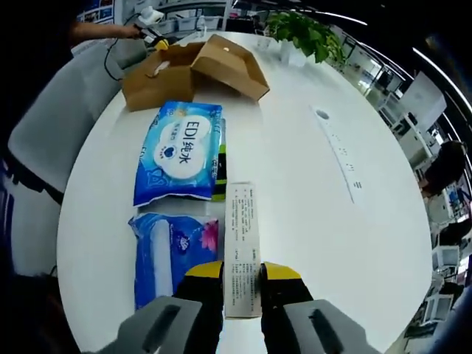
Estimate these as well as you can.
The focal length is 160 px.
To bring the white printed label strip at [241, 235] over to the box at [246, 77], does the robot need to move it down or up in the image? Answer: up
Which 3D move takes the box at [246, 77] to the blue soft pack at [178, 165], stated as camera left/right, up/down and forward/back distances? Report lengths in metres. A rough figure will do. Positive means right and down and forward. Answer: [-0.09, +0.18, -0.05]
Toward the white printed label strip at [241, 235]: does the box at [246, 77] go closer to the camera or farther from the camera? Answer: closer
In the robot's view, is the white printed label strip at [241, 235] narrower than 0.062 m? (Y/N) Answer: Y.
